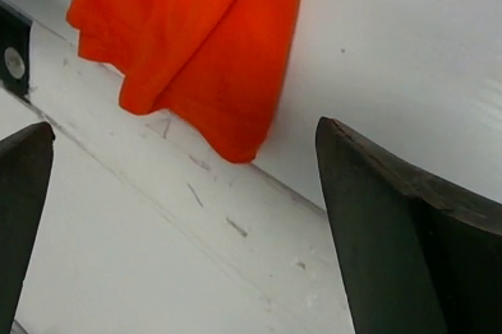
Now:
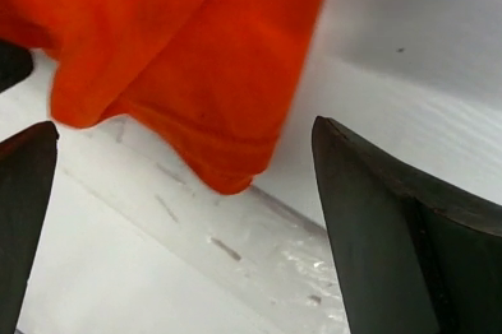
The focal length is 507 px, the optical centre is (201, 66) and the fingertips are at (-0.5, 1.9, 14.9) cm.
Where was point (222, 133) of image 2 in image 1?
[234, 112]
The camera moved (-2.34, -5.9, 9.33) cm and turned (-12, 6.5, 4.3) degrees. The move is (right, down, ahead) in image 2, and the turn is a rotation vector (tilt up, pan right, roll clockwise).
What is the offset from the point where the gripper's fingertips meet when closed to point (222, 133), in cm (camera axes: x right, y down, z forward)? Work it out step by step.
Match in image 1: (234, 112)
Lens distortion: small
With the camera's turn undone = (234, 112) rotated by (12, -6.5, -4.3) degrees = (176, 5)
Shift in y = 5 - 133 = -128 px
Pixels from centre = 5 - 66 = -61 px
Depth = (focal length × move down - pixels from centre × move ahead) / shift = (507 × (-5.9) - (-61) × 9.33) / (-128) = (-2991.3 - (-569.13)) / (-128) = -2422.17 / (-128) = 18.9 cm
Right of the camera = (x - centre x) × depth / focal length = (222 - 201) × 18.9 / 507 = 0.8 cm
Down from the camera = (y - centre y) × depth / focal length = (133 - 66) × 18.9 / 507 = 2.5 cm
Offset = (right, down, depth) - fingertips = (0.8, 2.5, 18.9) - (-0.5, 1.9, 14.9) = (1.3, 0.6, 4.0) cm
Would closing now pinch that exact spot? no
